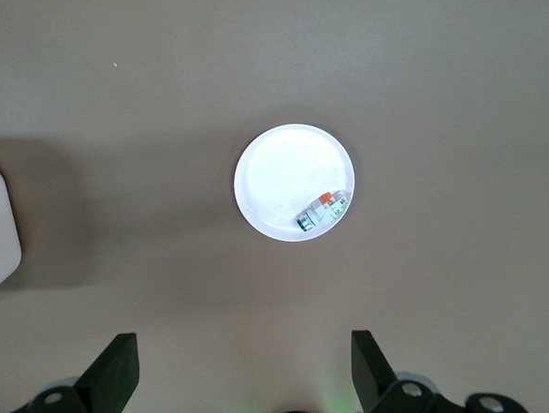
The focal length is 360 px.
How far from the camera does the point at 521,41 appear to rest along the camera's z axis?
1.721 ft

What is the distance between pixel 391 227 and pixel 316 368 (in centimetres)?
30.4

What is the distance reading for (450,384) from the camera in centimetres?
70.3

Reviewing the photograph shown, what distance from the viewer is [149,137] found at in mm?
543

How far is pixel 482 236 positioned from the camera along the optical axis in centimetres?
61.3

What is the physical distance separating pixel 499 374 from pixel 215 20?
0.806 metres

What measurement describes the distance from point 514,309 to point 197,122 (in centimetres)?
64.5

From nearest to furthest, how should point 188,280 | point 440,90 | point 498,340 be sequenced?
point 440,90
point 188,280
point 498,340

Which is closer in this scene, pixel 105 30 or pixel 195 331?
pixel 105 30

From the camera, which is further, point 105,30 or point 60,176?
point 60,176

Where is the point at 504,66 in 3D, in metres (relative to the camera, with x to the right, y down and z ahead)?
(0.339, -0.206, 0.534)

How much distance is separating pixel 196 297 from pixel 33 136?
14.18 inches

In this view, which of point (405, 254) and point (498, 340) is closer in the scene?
point (405, 254)

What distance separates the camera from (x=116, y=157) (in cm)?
55.0

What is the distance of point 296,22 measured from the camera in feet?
1.657

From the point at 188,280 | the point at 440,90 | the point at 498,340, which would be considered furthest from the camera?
the point at 498,340

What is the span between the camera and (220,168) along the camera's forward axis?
561 mm

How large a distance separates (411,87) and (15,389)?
0.874 metres

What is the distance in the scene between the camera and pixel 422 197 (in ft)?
1.930

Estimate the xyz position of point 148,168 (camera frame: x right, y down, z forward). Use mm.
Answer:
(-196, -59, 557)

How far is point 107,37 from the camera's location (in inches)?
19.70

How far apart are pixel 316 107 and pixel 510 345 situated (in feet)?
1.889

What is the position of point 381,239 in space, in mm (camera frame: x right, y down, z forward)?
(178, 55, 607)
